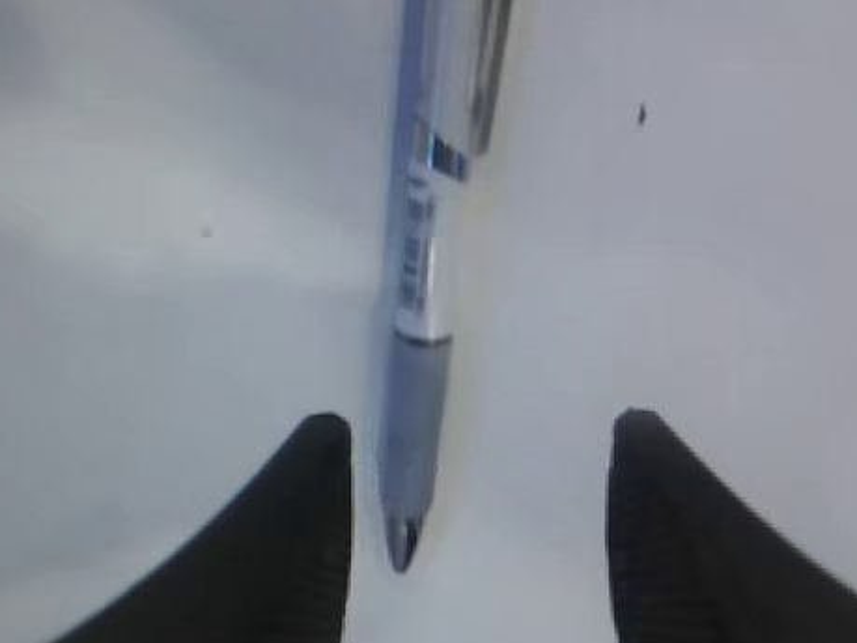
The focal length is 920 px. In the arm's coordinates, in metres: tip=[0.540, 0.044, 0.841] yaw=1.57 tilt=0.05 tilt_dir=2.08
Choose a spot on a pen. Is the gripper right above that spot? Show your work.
Pen: pixel (430, 212)
Where the gripper would land: (465, 293)
Error right in the image ≈ -0.006 m
Error up in the image ≈ 0.018 m
Image right, in the arm's axes = (cos(yaw), sin(yaw)) = (cos(1.57), sin(1.57)) = (0.001, 1.000)
Image up, in the arm's axes = (-sin(yaw), cos(yaw)) = (-1.000, 0.001)
Move = error right · image right + error up · image up = -0.006 · (0.001, 1.000) + 0.018 · (-1.000, 0.001) = (-0.018, -0.006) m
Target = tip + move = (0.540, 0.044) + (-0.018, -0.006) = (0.522, 0.038) m
Length of the move = √((-0.018)² + (-0.006)²) = 0.019 m
Lined up (within 0.02 m)? 0.019 < 0.02, so yes
